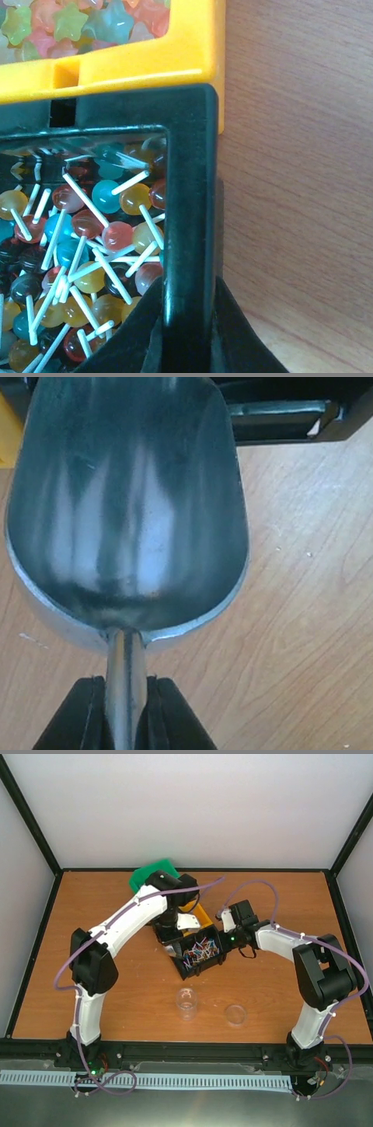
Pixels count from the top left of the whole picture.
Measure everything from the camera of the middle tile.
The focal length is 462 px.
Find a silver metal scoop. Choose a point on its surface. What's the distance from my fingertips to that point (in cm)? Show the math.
Where the fingertips would meet: at (126, 704), depth ≈ 9.5 cm
Silver metal scoop: at (127, 501), depth ≈ 11.3 cm
Ahead = object depth − fingertip depth = 11.3 − 9.5 = 1.8 cm
Right of the fingertips ≈ 0.0 cm
Down from the fingertips ≈ -4.3 cm
Straight-line distance = √(ahead² + right² + down²) = √(1.8² + 0.0² + (-4.3)²) = 4.7 cm
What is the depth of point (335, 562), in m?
0.244
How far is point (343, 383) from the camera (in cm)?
15.3
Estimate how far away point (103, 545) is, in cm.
10.6
